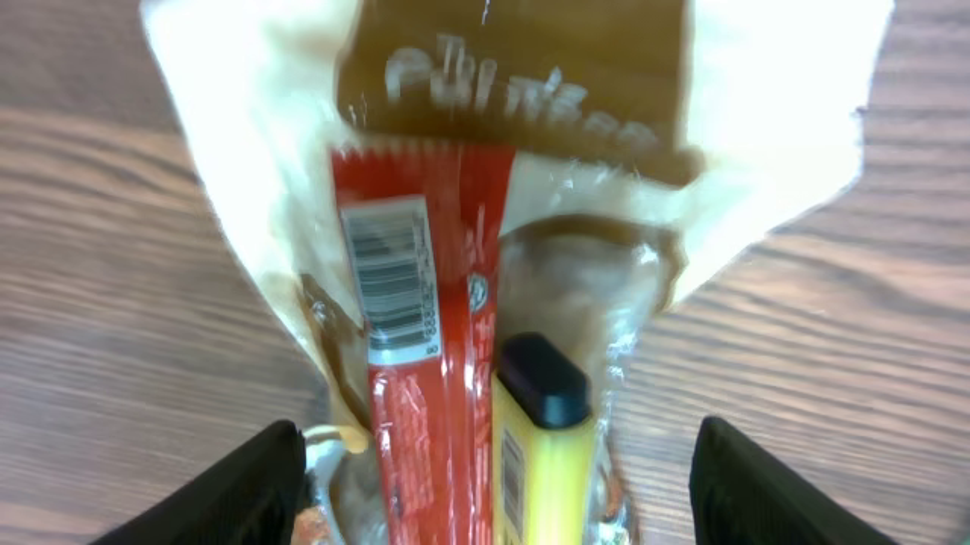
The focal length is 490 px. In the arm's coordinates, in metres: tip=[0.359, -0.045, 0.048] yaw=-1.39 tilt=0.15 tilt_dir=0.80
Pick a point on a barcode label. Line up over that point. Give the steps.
Barcode label: pixel (385, 226)
Where the gripper would land: (488, 407)
Gap right in the picture ≈ -0.020 m
Gap up in the picture ≈ 0.041 m
Picture right, in the arm's axes = (cos(yaw), sin(yaw)) = (cos(-1.39), sin(-1.39)) = (0.180, -0.984)
Picture up, in the arm's axes = (-sin(yaw), cos(yaw)) = (0.984, 0.180)
Move = gap right × picture right + gap up × picture up = -0.020 × (0.180, -0.984) + 0.041 × (0.984, 0.180) = (0.037, 0.027) m
New position = tip + move = (0.359, -0.045) + (0.037, 0.027) = (0.396, -0.018) m
Distance to move = √(0.037² + 0.027²) = 0.046 m
Lined up before the move (within 0.02 m)? 0.046 ≥ 0.02, so no
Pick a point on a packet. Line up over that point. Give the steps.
Packet: pixel (496, 167)
Where the gripper would land: (488, 407)
Gap right in the picture ≈ 0.000 m
Gap up in the picture ≈ 0.052 m
Picture right, in the arm's axes = (cos(yaw), sin(yaw)) = (cos(-1.39), sin(-1.39)) = (0.180, -0.984)
Picture up, in the arm's axes = (-sin(yaw), cos(yaw)) = (0.984, 0.180)
Move = gap right × picture right + gap up × picture up = 0.000 × (0.180, -0.984) + 0.052 × (0.984, 0.180) = (0.051, 0.009) m
New position = tip + move = (0.359, -0.045) + (0.051, 0.009) = (0.410, -0.036) m
Distance to move = √(0.051² + 0.009²) = 0.052 m
Lined up before the move (within 0.02 m)? 0.052 ≥ 0.02, so no
